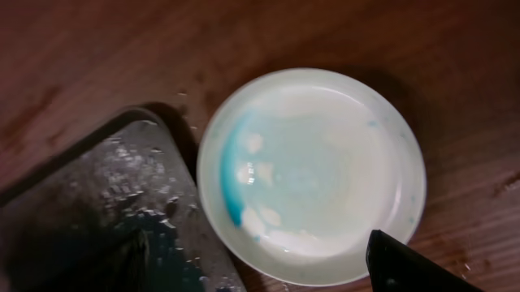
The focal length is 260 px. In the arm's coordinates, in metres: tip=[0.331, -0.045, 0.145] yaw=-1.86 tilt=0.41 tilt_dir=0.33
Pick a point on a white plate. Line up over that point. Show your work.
White plate: at (313, 175)
Where the gripper would land: (298, 167)
Error right in the picture ≈ 0.013 m
Error up in the picture ≈ -0.008 m
Picture right, in the arm's axes = (cos(yaw), sin(yaw)) = (cos(-1.86), sin(-1.86)) = (-0.285, -0.958)
Picture up, in the arm's axes = (-sin(yaw), cos(yaw)) = (0.958, -0.285)
Move = error right × picture right + error up × picture up = 0.013 × (-0.285, -0.958) + (-0.008) × (0.958, -0.285) = (-0.011, -0.010) m
New position = tip + move = (0.331, -0.045) + (-0.011, -0.010) = (0.320, -0.055) m
Distance to move = √((-0.011)² + (-0.010)²) = 0.015 m
Lined up already (within 0.02 m)? 0.015 < 0.02, so yes
